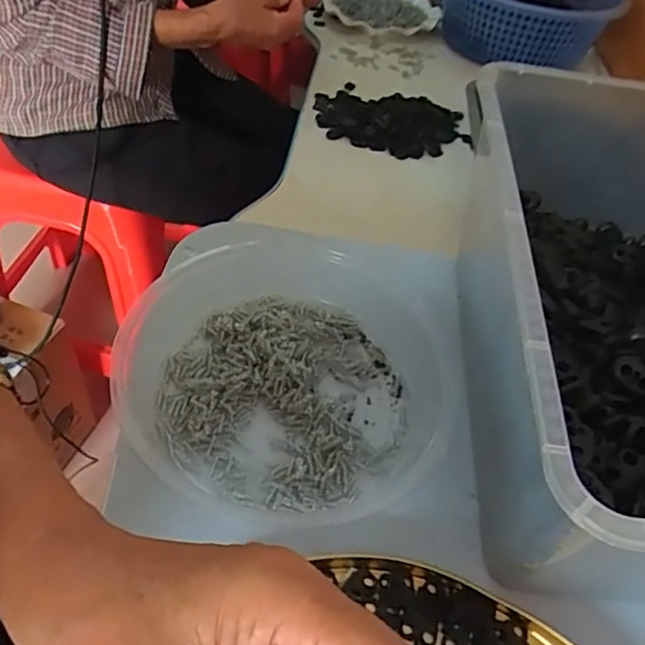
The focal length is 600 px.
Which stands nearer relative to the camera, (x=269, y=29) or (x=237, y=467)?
(x=237, y=467)

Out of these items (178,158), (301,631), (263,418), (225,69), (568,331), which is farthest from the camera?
(225,69)

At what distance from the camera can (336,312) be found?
0.40 metres

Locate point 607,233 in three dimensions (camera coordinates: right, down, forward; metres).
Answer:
(0.208, -0.065, 0.438)

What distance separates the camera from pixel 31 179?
85.5 cm

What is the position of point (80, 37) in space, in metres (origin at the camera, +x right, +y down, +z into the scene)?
(-0.274, -0.322, 0.664)

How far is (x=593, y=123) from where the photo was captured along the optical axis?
40.1 cm

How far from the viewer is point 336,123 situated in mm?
711

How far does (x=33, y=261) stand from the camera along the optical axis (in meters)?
1.33

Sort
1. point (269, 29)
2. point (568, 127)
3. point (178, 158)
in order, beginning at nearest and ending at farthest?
point (568, 127)
point (269, 29)
point (178, 158)

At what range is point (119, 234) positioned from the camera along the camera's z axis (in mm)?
942

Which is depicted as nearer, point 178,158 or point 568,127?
point 568,127

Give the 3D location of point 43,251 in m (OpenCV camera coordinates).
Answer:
(-0.622, -0.159, 1.324)

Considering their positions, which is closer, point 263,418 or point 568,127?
point 263,418

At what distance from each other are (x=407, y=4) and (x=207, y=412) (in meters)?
0.82

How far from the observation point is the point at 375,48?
2.832 feet

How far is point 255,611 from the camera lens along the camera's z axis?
171mm

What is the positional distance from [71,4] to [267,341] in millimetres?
517

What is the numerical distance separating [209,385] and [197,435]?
0.107 ft

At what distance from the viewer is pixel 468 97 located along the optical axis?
0.73m

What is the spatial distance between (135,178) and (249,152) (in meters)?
0.17

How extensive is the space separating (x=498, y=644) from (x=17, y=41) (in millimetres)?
733

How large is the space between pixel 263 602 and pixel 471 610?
0.556 ft
